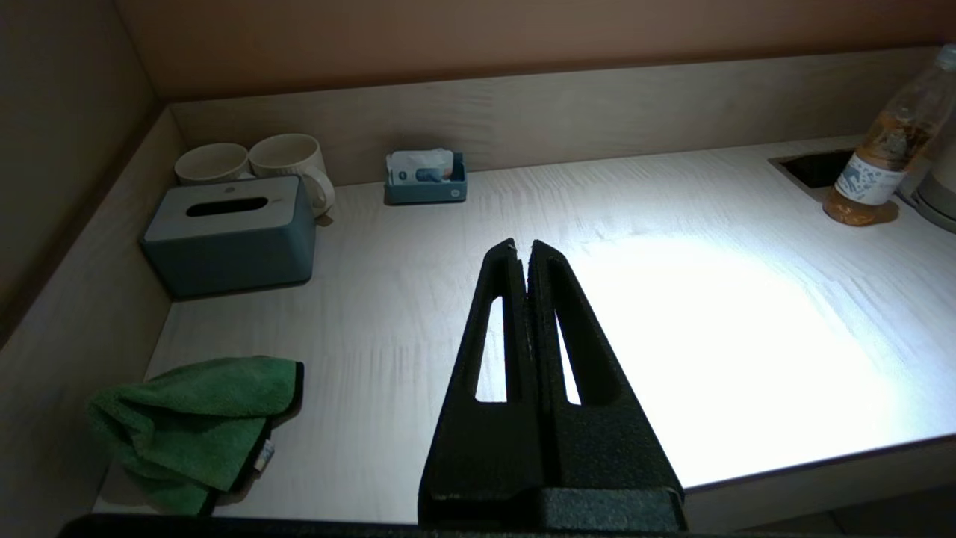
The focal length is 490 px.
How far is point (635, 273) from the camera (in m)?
0.60
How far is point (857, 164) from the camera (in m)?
0.63
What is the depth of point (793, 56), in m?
0.74
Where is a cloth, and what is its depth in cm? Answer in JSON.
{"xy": [199, 421], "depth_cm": 39.8}
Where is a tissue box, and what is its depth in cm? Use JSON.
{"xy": [228, 231], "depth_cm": 51.3}
